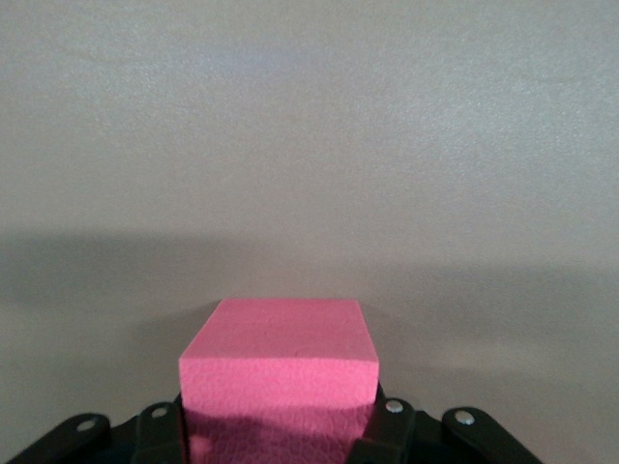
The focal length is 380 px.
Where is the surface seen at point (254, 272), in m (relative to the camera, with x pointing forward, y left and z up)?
(0.167, 0.025, -0.017)

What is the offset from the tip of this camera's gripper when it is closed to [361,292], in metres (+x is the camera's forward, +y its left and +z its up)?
(0.004, -0.033, 0.033)

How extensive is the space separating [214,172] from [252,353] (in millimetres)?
84

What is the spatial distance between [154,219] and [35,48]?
0.09 metres

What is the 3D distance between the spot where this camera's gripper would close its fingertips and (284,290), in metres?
0.03

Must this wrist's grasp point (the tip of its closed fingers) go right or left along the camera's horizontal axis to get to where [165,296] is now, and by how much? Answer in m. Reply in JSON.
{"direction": "left", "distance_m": 0.055}

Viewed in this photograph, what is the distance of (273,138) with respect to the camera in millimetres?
160

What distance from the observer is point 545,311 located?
169 mm

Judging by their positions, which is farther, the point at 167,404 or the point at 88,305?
the point at 88,305

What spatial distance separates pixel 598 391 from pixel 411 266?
0.355 feet

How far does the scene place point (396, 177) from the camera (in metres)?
0.16

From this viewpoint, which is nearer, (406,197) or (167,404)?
(167,404)

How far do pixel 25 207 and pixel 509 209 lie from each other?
213mm

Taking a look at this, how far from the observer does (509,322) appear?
0.557 ft

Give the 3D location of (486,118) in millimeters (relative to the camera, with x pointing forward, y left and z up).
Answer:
(158, -74, 49)

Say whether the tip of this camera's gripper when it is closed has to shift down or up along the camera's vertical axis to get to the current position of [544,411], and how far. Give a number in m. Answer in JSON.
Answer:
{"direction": "down", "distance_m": 0.025}

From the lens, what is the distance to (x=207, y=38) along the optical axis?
0.506 feet

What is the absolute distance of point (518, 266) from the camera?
0.17 meters

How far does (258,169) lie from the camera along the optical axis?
0.16 m

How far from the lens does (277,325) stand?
0.438 feet

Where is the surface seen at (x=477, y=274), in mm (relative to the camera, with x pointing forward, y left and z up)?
(167, -74, -18)

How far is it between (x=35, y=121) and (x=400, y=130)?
157mm

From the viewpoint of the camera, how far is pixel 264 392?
0.11 m

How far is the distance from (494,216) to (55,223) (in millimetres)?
194
